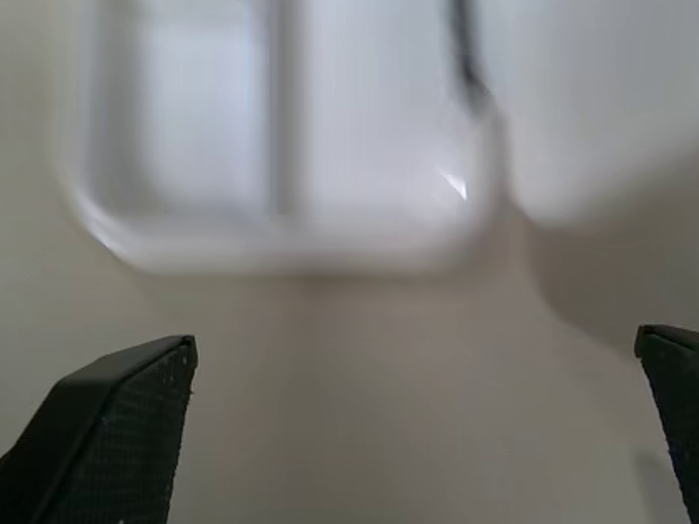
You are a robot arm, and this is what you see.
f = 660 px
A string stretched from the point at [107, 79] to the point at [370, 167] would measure 6.4 centimeters.
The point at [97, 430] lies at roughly 6.8 centimeters from the camera.
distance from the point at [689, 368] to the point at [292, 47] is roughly 11.8 centimeters
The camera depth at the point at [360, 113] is 16.0 centimeters.
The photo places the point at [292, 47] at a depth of 16.3 centimeters.
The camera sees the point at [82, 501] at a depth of 6.4 centimeters.
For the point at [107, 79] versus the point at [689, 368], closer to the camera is the point at [689, 368].
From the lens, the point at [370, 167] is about 15.6 centimeters away.
